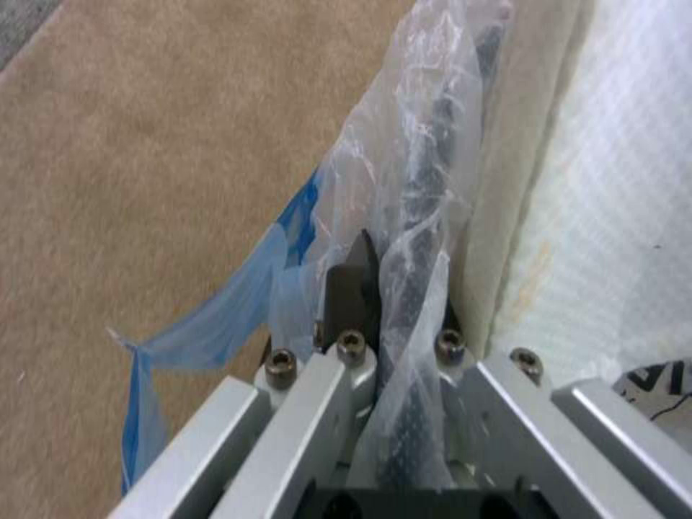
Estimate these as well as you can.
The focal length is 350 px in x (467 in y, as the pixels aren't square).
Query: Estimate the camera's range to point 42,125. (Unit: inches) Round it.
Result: 15 inches
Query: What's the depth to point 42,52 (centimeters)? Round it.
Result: 41 centimeters
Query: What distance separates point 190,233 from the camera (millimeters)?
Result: 389 millimeters
